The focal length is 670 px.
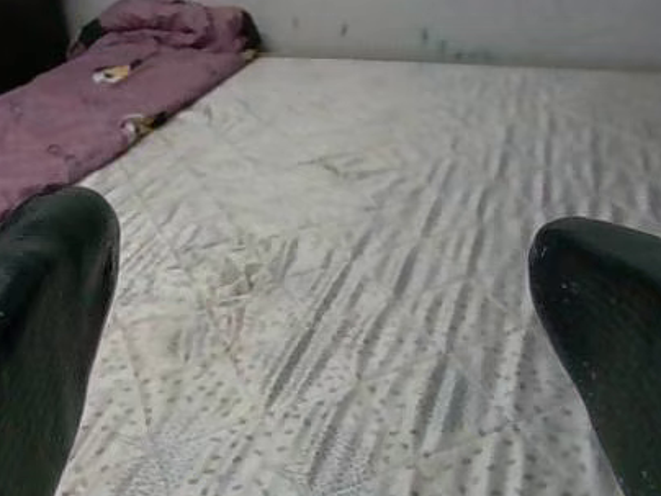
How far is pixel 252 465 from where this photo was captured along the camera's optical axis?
1.835 feet

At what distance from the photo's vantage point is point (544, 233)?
0.340 feet

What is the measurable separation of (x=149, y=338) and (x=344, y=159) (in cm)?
47.2

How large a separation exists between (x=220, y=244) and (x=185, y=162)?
10.87 inches

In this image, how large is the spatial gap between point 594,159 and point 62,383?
1029 mm

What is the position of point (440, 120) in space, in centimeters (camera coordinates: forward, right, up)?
(116.9, 19.2, 22.6)

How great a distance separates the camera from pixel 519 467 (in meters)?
0.55

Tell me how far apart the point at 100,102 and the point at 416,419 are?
0.97m

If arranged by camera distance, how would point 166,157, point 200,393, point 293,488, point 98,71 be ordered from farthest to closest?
point 98,71 > point 166,157 > point 200,393 > point 293,488

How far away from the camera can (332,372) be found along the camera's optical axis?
64.8cm

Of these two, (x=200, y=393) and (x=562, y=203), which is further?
(x=562, y=203)

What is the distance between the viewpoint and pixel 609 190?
0.92m

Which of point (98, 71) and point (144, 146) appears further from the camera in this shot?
point (98, 71)

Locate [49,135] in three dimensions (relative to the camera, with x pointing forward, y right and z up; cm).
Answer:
(115.2, -50.7, 20.3)

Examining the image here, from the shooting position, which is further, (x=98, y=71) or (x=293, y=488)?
(x=98, y=71)

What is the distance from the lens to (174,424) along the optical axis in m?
0.60

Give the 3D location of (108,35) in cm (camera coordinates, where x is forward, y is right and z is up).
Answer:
(159.7, -55.9, 53.5)

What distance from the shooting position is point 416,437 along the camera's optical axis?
57.9 cm

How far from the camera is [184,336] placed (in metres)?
0.70

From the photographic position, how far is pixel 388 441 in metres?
0.58

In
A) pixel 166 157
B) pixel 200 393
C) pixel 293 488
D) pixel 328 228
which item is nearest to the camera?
pixel 293 488

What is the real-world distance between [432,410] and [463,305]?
15.7 cm

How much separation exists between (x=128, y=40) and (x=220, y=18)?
10.08 inches
